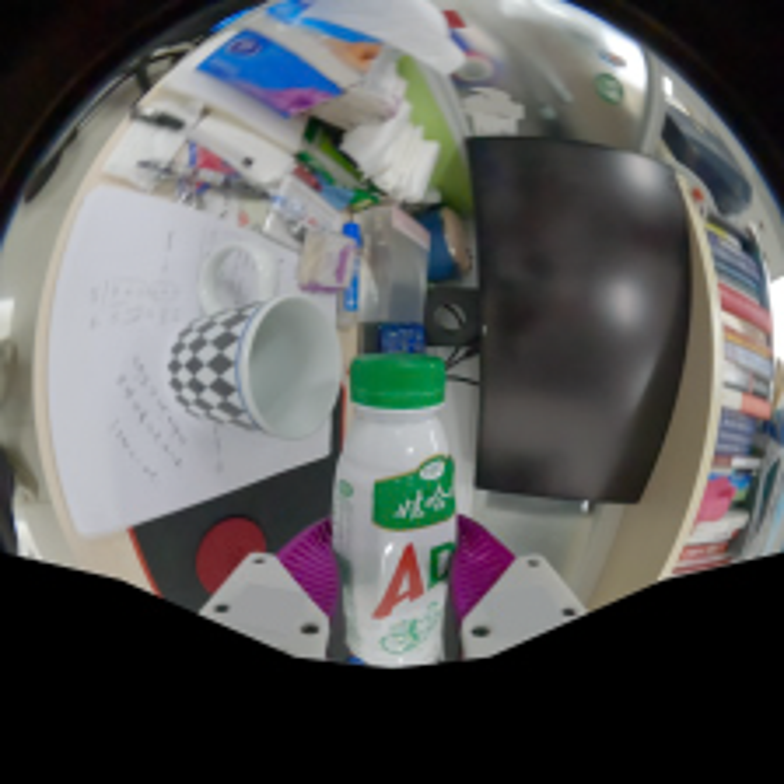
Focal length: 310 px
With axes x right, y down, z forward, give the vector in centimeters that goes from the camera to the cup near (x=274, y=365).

(-8.0, -1.7, 19.5)

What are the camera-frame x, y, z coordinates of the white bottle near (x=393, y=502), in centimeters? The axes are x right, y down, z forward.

(0.0, 3.7, 9.5)

